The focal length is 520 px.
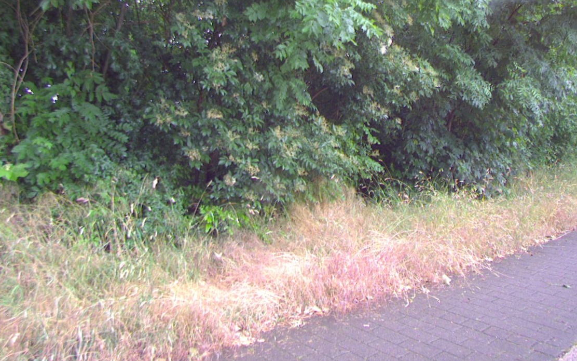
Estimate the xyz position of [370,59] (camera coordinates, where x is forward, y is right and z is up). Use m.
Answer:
(5.94, 0.96, 1.36)

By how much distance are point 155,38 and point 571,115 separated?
10.2 m

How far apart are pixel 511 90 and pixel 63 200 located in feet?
18.4

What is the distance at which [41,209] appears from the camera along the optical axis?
13.4 feet

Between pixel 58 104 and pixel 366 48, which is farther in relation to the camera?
pixel 366 48

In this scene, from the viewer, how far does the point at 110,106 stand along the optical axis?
457cm

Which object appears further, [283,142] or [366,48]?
[366,48]

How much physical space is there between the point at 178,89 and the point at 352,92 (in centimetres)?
233

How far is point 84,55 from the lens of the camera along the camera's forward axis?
13.9 ft

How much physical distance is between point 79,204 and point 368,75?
3.83 meters

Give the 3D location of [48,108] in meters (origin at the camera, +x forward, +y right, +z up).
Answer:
(4.37, -2.07, 0.60)

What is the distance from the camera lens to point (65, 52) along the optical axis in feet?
13.7

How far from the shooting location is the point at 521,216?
22.6ft

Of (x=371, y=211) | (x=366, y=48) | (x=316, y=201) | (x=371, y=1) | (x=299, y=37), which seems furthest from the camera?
(x=371, y=211)

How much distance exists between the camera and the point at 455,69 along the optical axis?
708 centimetres

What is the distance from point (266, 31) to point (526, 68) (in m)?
4.60

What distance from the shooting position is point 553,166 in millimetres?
10625

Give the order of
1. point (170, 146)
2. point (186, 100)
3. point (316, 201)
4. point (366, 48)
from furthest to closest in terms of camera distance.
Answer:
1. point (316, 201)
2. point (366, 48)
3. point (170, 146)
4. point (186, 100)

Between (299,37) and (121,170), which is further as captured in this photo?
(121,170)

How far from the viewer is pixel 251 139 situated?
4.90 metres

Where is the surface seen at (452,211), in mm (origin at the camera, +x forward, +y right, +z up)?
(6253, 1960, -349)

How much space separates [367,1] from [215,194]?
8.77 ft

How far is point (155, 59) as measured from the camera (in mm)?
4662
